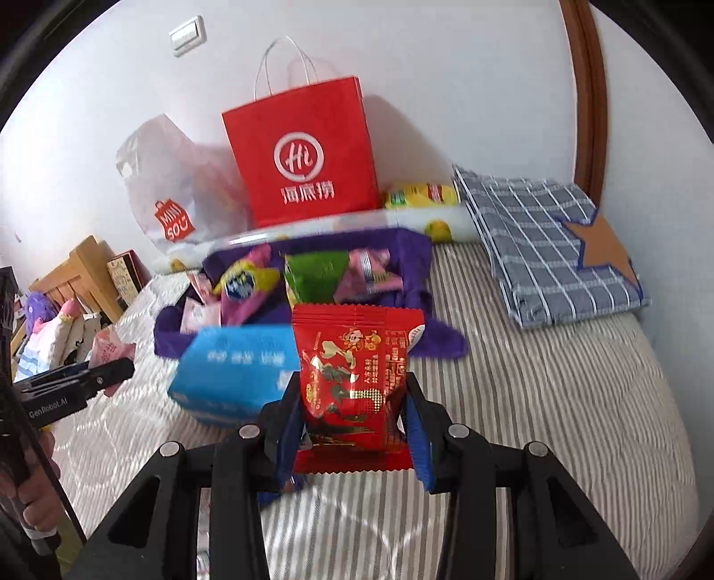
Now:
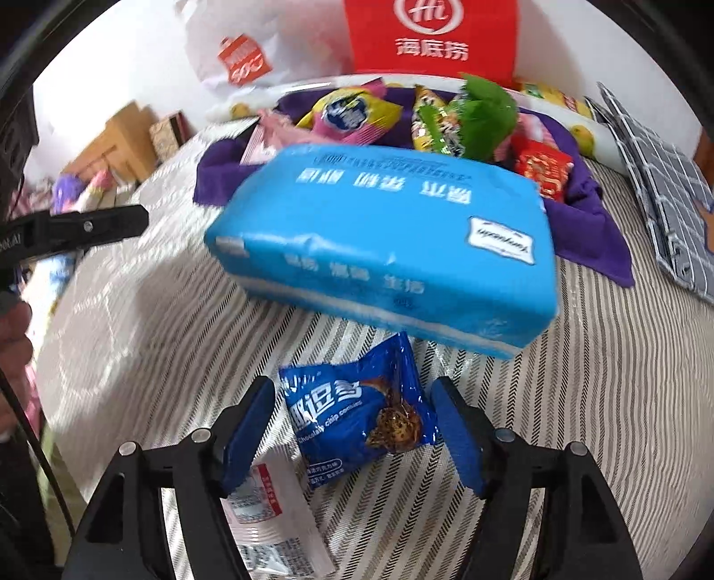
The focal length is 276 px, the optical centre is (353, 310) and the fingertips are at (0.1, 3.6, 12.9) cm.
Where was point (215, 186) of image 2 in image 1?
[167, 346]
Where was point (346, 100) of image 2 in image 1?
[238, 276]
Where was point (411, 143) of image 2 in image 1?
[287, 300]
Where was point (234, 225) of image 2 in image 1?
[181, 388]
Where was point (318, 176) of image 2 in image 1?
[215, 357]
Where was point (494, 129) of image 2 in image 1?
[322, 287]
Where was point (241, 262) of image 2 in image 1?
[188, 405]
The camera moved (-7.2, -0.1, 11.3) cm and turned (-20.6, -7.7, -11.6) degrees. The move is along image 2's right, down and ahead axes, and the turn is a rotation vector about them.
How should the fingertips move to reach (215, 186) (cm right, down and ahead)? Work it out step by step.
Match in image 1: (167, 346)
Lens distortion: too large to triangulate
Depth ≈ 20.2 cm
Right of the camera ≈ -12.1 cm
Down from the camera ≈ -10.9 cm
Offset = (right, down, depth) − fingertips = (-12.1, -10.9, 20.2) − (0.1, 3.6, 12.9) = (-12.2, -14.5, 7.3) cm
Would the fingertips close on that exact spot? no
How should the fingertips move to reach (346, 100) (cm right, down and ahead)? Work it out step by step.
Match in image 1: (238, 276)
Lens distortion: too large to triangulate
Depth ≈ 18.1 cm
Right of the camera ≈ -0.5 cm
Down from the camera ≈ -17.7 cm
Offset = (right, down, depth) − fingertips = (-0.5, -17.7, 18.1) − (0.1, 3.6, 12.9) = (-0.6, -21.3, 5.2) cm
Would the fingertips close on that exact spot? no
